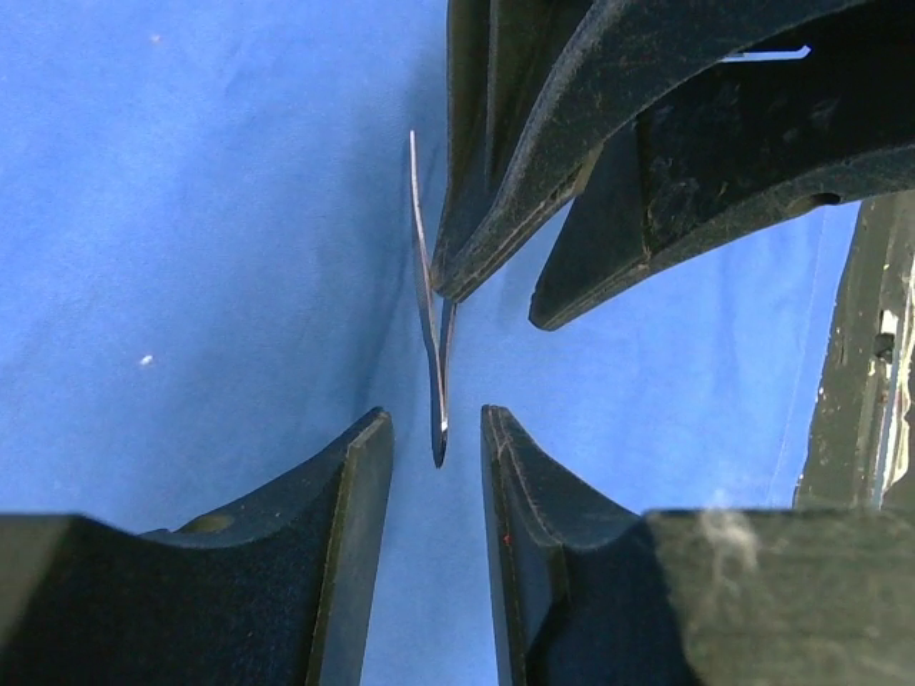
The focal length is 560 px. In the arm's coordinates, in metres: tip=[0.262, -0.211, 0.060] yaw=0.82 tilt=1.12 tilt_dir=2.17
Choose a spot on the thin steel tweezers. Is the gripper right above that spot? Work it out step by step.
Thin steel tweezers: pixel (436, 343)
Going straight down, the gripper lands at: (392, 428)
Gap right in the picture ≈ 0.014 m
Gap up in the picture ≈ 0.029 m
Picture right, in the arm's axes = (cos(yaw), sin(yaw)) = (cos(0.82), sin(0.82)) = (0.682, 0.731)
Picture up, in the arm's axes = (-sin(yaw), cos(yaw)) = (-0.731, 0.682)
Move = gap right * picture right + gap up * picture up = 0.014 * (0.682, 0.731) + 0.029 * (-0.731, 0.682) = (-0.012, 0.030) m
Goal = tip + move = (0.262, -0.211) + (-0.012, 0.030) = (0.250, -0.181) m
Length of the move = sqrt((-0.012)^2 + 0.030^2) = 0.032 m
Lined up (within 0.02 m)? 0.032 >= 0.02, so no
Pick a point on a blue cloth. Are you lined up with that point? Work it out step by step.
Blue cloth: pixel (208, 299)
Going straight down, the gripper lands at: (392, 428)
Gap right in the picture ≈ -0.058 m
Gap up in the picture ≈ 0.036 m
Picture right, in the arm's axes = (cos(yaw), sin(yaw)) = (cos(0.82), sin(0.82)) = (0.682, 0.731)
Picture up, in the arm's axes = (-sin(yaw), cos(yaw)) = (-0.731, 0.682)
Move = gap right * picture right + gap up * picture up = -0.058 * (0.682, 0.731) + 0.036 * (-0.731, 0.682) = (-0.066, -0.018) m
Goal = tip + move = (0.262, -0.211) + (-0.066, -0.018) = (0.196, -0.229) m
Length of the move = sqrt((-0.066)^2 + (-0.018)^2) = 0.068 m
Lined up (within 0.02 m)? 0.068 >= 0.02, so no
